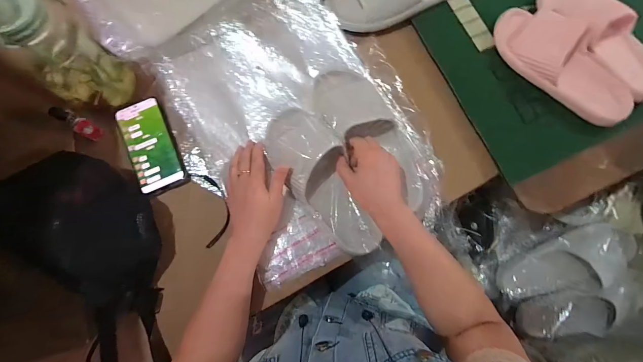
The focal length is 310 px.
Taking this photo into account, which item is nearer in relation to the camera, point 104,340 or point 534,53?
point 104,340

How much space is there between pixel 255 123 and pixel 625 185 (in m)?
0.84

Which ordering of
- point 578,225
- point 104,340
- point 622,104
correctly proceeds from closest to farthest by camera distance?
point 104,340 < point 622,104 < point 578,225

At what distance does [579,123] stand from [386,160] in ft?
1.19

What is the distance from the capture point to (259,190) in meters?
0.45

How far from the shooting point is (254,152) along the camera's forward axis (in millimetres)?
493

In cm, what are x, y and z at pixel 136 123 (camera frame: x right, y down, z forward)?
(-31.3, -9.7, 52.6)

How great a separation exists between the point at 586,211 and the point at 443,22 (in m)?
0.48

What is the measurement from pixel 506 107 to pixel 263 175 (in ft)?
1.49

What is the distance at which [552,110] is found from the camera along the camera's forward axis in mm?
538

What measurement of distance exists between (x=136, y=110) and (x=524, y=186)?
66.9 cm

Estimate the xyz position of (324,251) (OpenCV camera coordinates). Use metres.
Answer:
(0.005, 0.112, 0.493)

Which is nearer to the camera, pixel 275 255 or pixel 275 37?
pixel 275 255

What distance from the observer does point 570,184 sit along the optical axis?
52.0cm

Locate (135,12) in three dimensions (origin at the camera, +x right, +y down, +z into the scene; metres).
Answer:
(-0.367, -0.332, 0.613)

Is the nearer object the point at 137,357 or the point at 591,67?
the point at 137,357

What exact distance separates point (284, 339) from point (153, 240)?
0.24 metres

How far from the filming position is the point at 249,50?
548 millimetres

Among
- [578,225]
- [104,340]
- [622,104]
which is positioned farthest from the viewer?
[578,225]

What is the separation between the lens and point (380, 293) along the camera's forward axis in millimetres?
576

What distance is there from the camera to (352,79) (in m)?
0.53

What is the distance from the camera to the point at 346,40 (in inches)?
21.82

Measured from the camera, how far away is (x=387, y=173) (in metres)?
0.44
